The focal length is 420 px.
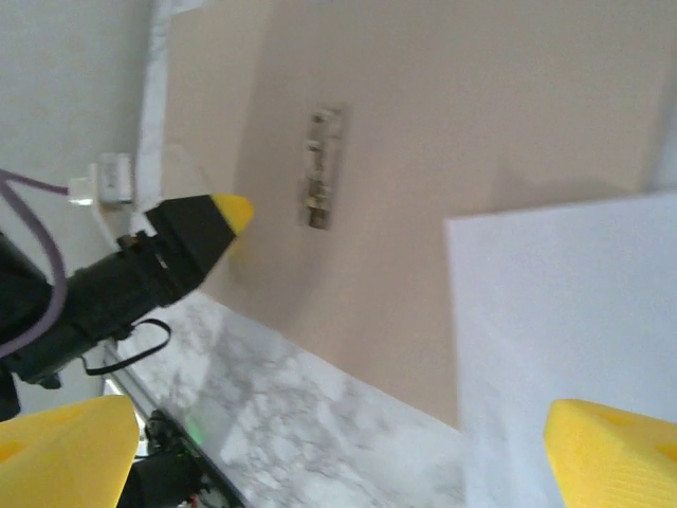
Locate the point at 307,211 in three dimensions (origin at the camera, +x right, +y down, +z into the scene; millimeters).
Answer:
(-27, -40, 360)

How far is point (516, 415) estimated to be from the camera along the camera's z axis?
0.239m

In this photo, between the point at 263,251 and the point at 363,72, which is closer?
the point at 363,72

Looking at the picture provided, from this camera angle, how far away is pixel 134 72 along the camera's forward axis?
0.629m

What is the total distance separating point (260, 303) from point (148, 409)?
1.035 feet

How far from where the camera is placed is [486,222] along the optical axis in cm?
25.1

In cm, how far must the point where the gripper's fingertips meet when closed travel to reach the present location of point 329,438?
27.4

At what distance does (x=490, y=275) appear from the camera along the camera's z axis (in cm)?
24.9

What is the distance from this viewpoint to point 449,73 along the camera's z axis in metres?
0.268

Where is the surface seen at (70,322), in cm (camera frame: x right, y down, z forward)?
(-19.3, 4.7, 29.7)

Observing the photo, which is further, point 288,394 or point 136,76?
point 136,76

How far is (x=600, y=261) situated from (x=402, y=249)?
0.397 ft

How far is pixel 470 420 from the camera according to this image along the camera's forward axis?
25.9cm

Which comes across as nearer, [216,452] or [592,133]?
[592,133]

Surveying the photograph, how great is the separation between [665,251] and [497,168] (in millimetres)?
94

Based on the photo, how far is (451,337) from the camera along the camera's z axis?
26.7 cm

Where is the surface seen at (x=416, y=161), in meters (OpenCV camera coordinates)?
(0.053, -0.066, 0.285)

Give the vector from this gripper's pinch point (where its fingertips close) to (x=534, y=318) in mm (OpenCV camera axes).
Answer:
(109, -2, 139)

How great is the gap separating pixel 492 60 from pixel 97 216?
303 mm

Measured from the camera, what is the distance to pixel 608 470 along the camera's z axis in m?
0.073

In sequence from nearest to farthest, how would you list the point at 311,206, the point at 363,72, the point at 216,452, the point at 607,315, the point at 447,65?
1. the point at 607,315
2. the point at 447,65
3. the point at 363,72
4. the point at 311,206
5. the point at 216,452

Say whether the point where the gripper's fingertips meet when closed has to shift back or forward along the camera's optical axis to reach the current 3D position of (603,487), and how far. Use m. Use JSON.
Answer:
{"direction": "back", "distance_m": 0.019}

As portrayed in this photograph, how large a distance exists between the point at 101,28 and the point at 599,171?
2.186 feet

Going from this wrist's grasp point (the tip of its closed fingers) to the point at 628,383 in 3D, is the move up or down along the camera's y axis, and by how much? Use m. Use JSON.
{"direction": "down", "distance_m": 0.026}

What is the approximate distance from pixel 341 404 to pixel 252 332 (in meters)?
0.129

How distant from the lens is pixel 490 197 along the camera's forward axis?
0.818 feet

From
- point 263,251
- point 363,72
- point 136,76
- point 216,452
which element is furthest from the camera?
point 136,76
